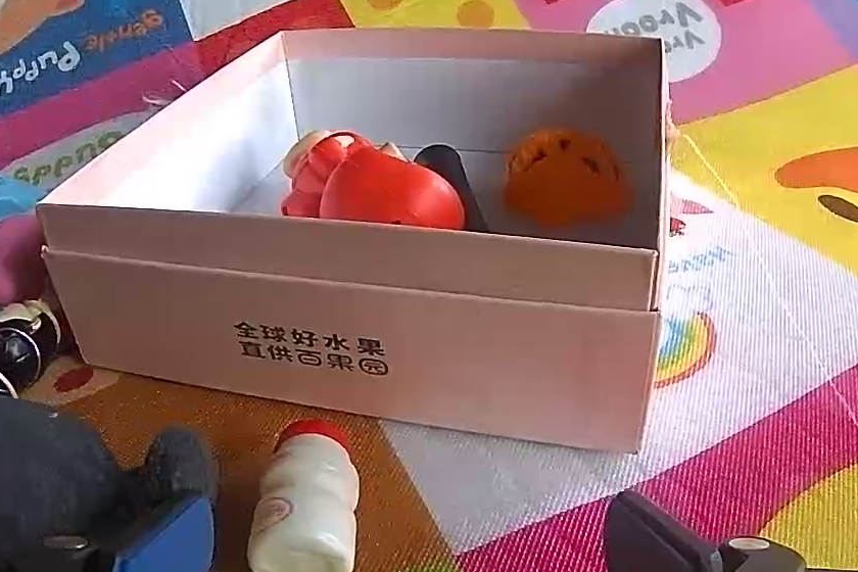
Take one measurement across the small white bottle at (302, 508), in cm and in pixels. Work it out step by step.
Physical size ~ 2.6 cm
Edge pixels: (255, 506), (356, 511)
Size in the image = sqrt((356 - 255)**2 + (511 - 506)**2) = 101 px
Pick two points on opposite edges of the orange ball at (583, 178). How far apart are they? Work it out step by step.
Physical size ~ 5.5 cm
Edge pixels: (505, 178), (628, 178)
Size in the image = 628 - 505 = 123 px
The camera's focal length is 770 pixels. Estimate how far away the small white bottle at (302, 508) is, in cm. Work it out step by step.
Distance from the camera = focal length * physical size / size in the image = 770 * 2.6 / 101 = 19.8 cm
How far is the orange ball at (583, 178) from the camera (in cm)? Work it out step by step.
Distance from the camera = focal length * physical size / size in the image = 770 * 5.5 / 123 = 34.4 cm
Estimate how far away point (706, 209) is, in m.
0.325
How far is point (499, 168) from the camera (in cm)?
37.0
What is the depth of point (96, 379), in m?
0.269
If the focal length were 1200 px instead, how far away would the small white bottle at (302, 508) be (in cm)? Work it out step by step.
Distance from the camera = focal length * physical size / size in the image = 1200 * 2.6 / 101 = 30.9 cm
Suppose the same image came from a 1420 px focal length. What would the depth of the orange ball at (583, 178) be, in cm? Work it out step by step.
Distance from the camera = focal length * physical size / size in the image = 1420 * 5.5 / 123 = 63.5 cm
